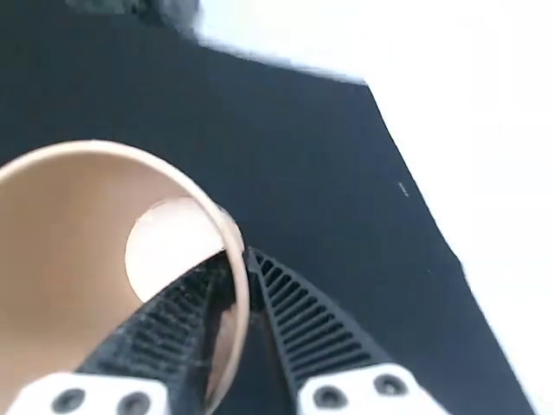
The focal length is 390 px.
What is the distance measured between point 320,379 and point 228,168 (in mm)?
286

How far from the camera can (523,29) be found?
51.3 cm

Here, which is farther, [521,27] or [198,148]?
[521,27]

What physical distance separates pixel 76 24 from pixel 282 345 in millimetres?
383

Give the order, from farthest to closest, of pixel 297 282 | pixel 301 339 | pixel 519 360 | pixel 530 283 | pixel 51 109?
pixel 530 283, pixel 519 360, pixel 51 109, pixel 297 282, pixel 301 339

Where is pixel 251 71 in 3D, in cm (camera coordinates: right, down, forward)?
(-2.3, -14.5, 43.8)

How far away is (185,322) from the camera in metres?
0.10

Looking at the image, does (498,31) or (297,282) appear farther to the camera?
(498,31)

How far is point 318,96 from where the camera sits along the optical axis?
0.47 meters

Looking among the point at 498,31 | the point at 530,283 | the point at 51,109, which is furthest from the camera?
the point at 498,31

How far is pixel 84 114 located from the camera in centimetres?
31.7

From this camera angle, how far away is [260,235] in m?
0.33

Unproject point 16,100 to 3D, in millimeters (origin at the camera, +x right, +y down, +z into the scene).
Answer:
(-193, -76, 298)

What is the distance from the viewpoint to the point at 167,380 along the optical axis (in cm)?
8.1

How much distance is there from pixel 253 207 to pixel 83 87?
0.17m

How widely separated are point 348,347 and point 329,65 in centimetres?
47.7

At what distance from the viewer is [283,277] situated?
11.8 cm

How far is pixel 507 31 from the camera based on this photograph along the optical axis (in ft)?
1.71

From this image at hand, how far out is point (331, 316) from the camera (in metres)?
0.10

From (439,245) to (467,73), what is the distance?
27.1cm

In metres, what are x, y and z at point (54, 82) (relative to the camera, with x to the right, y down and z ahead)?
(-0.176, -0.097, 0.321)

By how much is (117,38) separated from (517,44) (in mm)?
491
